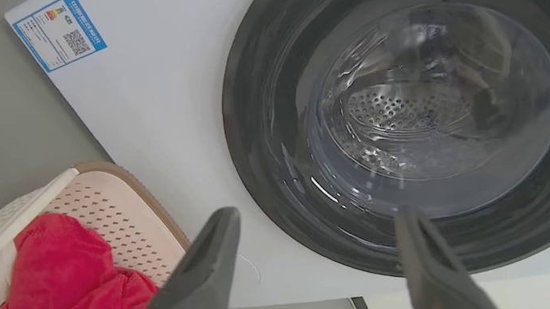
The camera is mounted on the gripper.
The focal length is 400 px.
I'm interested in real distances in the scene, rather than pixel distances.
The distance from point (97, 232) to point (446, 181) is 46.2 centimeters.
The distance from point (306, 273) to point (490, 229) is 29.5 centimeters.
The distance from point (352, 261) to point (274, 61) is 31.8 centimeters.
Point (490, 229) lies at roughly 48.9 centimeters from the camera.
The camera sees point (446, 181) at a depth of 51.2 centimeters.
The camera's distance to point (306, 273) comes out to 64.4 centimeters.
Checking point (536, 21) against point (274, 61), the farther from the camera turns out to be point (274, 61).
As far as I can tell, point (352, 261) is 57.5 centimeters from the camera.
